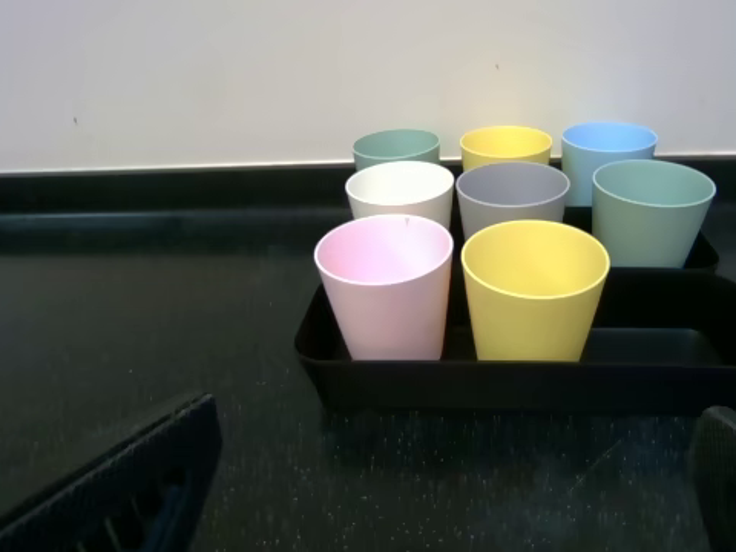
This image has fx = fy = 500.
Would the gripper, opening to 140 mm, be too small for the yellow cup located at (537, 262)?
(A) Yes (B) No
B
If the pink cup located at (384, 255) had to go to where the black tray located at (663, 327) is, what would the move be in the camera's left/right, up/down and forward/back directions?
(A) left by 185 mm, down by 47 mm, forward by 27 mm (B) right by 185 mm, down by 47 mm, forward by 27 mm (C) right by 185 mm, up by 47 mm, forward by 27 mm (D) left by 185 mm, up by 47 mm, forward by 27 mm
B
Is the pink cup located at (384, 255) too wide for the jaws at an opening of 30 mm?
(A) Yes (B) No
A
